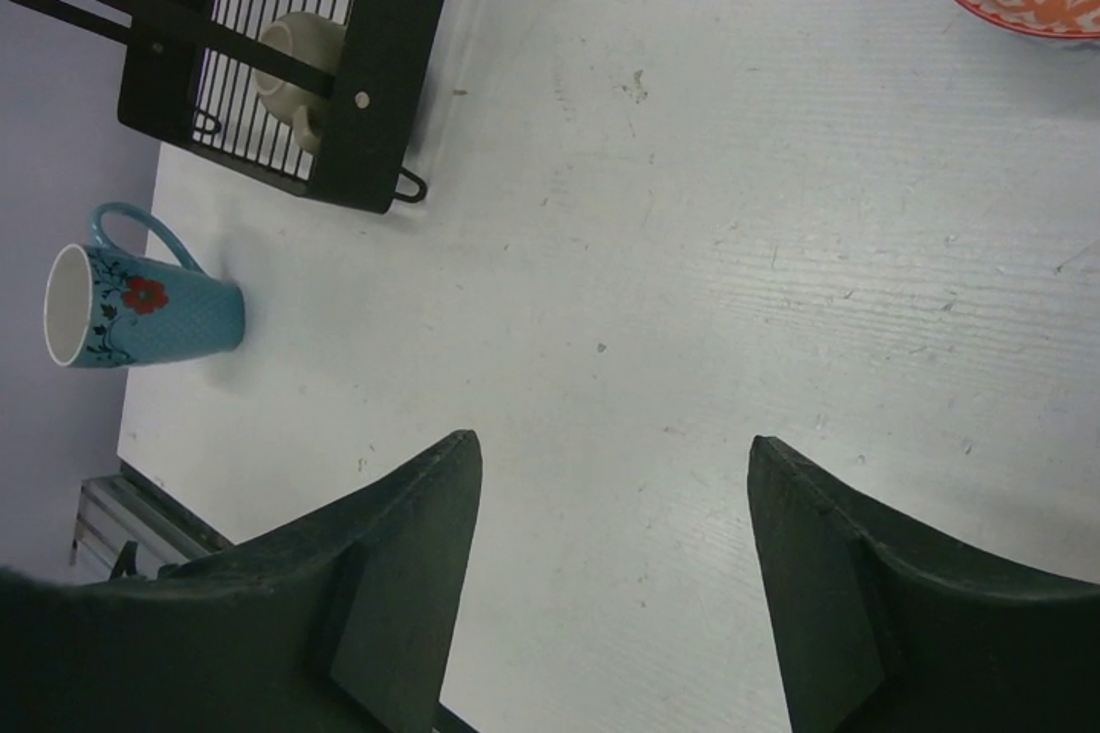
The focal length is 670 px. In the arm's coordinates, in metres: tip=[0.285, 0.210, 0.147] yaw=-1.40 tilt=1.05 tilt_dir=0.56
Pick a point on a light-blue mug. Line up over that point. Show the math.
Light-blue mug: pixel (138, 312)
Going straight down, the gripper lands at: (812, 427)
Gap right in the picture ≈ -0.425 m
Gap up in the picture ≈ 0.071 m
Picture right, in the arm's axes = (cos(yaw), sin(yaw)) = (cos(-1.40), sin(-1.40)) = (0.170, -0.985)
Picture up, in the arm's axes = (-sin(yaw), cos(yaw)) = (0.985, 0.170)
Move = gap right * picture right + gap up * picture up = -0.425 * (0.170, -0.985) + 0.071 * (0.985, 0.170) = (-0.002, 0.431) m
New position = tip + move = (0.285, 0.210) + (-0.002, 0.431) = (0.283, 0.641) m
Distance to move = sqrt((-0.002)^2 + 0.431^2) = 0.431 m
Already lined up (within 0.02 m)? 0.431 >= 0.02, so no
